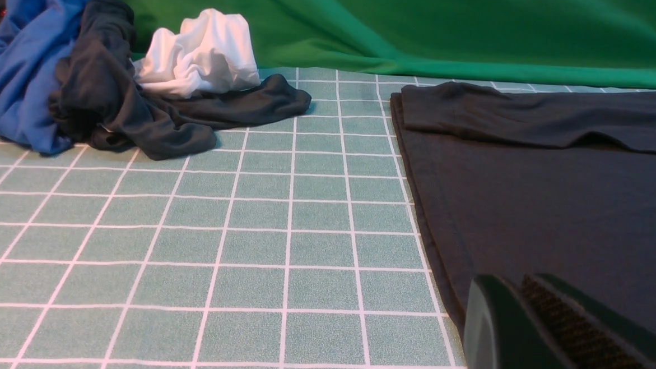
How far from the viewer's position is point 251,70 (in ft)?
1.696

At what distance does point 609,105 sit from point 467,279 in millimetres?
322

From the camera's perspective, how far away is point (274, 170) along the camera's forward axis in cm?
44.2

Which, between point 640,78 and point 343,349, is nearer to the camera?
point 343,349

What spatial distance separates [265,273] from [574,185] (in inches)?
10.89

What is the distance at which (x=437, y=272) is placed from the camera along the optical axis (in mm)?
343

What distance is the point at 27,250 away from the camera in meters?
0.342

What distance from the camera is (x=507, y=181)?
0.438 metres

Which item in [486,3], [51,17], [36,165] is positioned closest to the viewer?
[36,165]

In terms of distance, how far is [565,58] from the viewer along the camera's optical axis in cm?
62.3

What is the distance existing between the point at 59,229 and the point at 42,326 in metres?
0.093

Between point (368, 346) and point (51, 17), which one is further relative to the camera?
point (51, 17)

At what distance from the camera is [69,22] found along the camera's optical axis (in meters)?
0.498

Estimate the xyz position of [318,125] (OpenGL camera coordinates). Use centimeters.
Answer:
(-1.0, 6.0, -51.7)

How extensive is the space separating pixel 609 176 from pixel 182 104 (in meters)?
0.399

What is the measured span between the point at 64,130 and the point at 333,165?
0.239 metres

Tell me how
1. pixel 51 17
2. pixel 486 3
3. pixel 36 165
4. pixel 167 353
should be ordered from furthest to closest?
pixel 486 3, pixel 51 17, pixel 36 165, pixel 167 353

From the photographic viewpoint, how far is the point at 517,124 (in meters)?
0.501

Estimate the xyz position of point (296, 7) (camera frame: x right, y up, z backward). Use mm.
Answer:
(-38, 211, -604)

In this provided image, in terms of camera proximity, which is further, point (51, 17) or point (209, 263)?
point (51, 17)

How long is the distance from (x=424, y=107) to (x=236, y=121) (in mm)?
194

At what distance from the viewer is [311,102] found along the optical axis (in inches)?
22.08

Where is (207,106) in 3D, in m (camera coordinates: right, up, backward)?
(-0.120, 0.078, -0.502)
